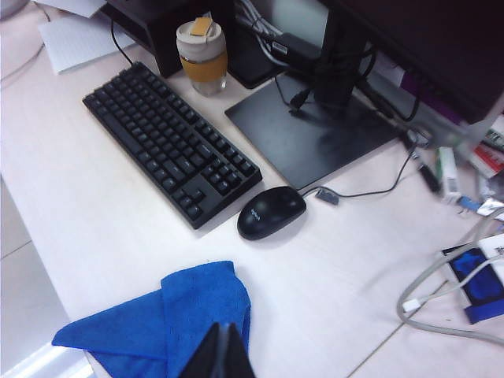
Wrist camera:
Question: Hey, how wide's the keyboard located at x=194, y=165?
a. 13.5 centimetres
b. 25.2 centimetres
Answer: a

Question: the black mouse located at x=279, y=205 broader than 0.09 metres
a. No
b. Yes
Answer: a

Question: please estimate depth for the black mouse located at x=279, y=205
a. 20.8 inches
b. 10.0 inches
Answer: a

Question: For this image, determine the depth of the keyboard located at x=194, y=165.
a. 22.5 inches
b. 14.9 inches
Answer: a

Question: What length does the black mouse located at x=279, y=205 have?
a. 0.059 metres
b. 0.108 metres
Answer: b

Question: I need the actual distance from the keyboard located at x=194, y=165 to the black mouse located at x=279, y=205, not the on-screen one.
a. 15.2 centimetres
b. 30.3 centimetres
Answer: a

